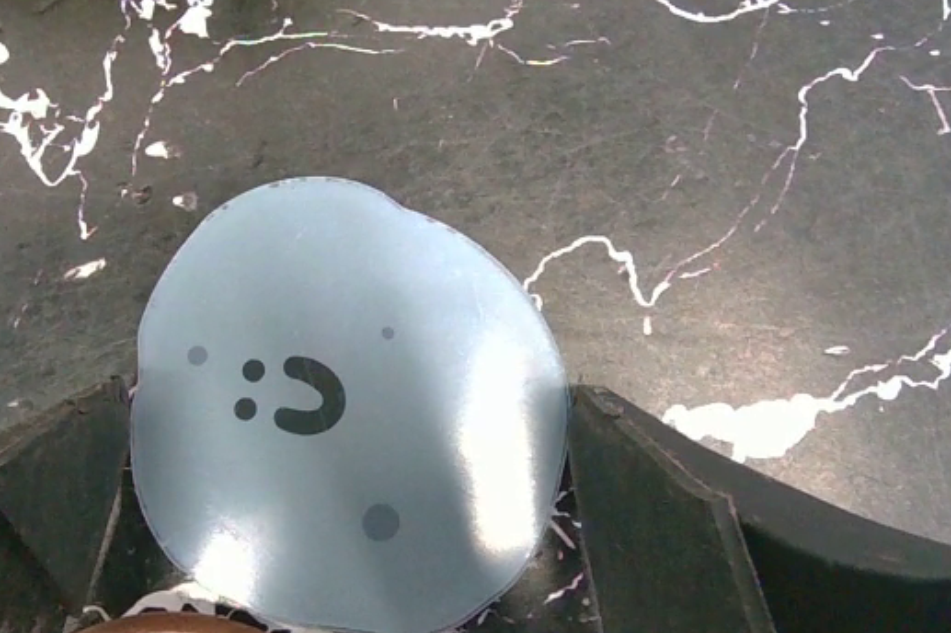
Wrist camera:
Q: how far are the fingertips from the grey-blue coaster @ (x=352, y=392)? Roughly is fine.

4 millimetres

